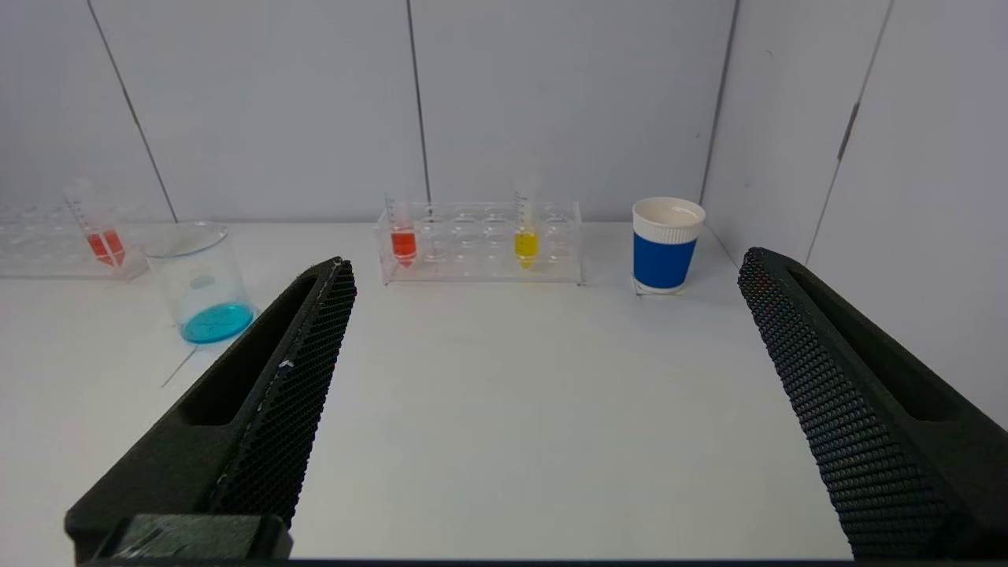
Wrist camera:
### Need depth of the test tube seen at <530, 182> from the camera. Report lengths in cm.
73.5 centimeters

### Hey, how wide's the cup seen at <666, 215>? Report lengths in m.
0.063 meters

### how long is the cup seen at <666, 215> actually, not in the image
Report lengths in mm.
108 millimeters

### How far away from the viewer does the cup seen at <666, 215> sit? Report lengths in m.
0.573 meters

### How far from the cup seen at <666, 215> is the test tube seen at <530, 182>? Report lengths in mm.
229 millimeters

